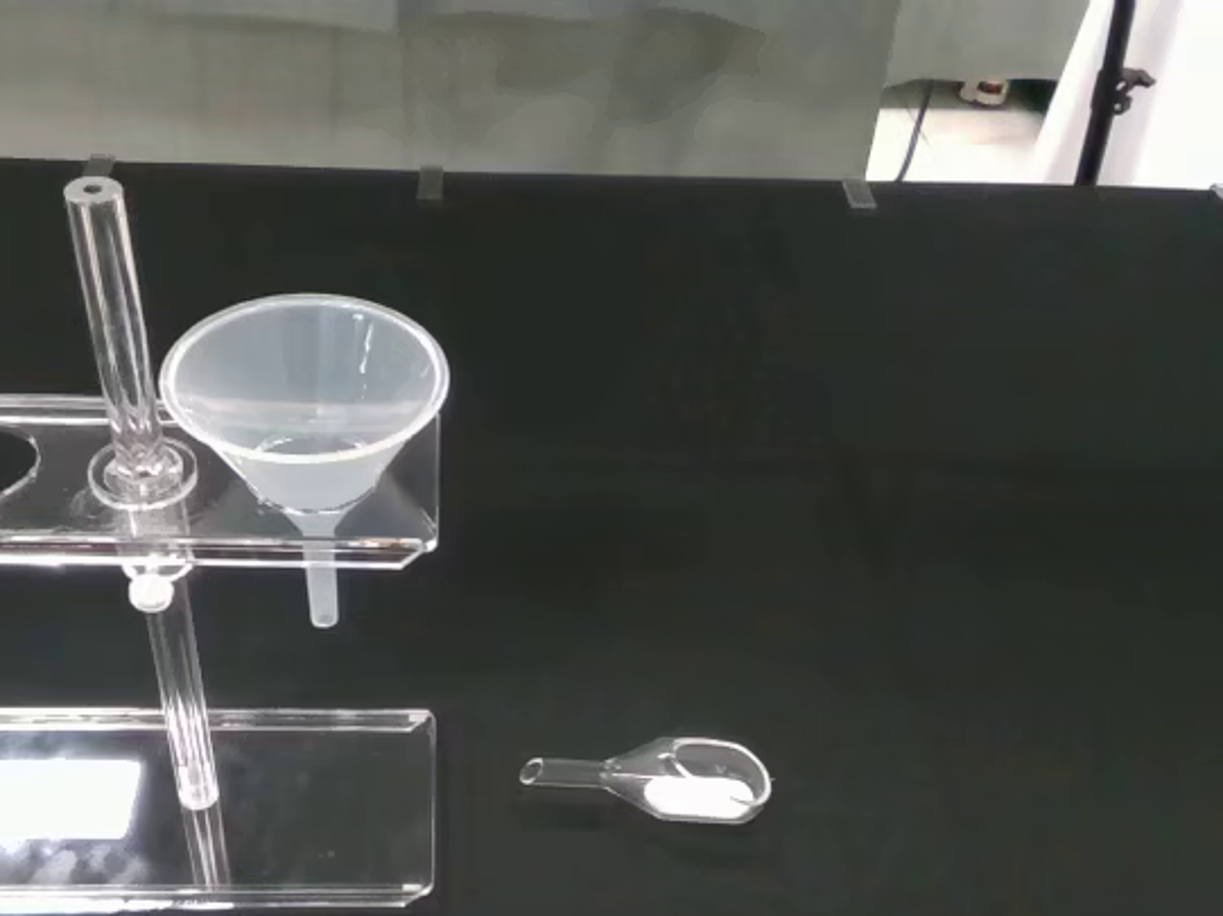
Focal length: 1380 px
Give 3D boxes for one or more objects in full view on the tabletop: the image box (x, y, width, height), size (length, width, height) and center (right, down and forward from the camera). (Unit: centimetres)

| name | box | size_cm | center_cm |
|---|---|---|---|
| clear glass scoop | [520, 737, 251, 89] | [10.4, 3.0, 2.2] | [1.6, 13.9, 58.7] |

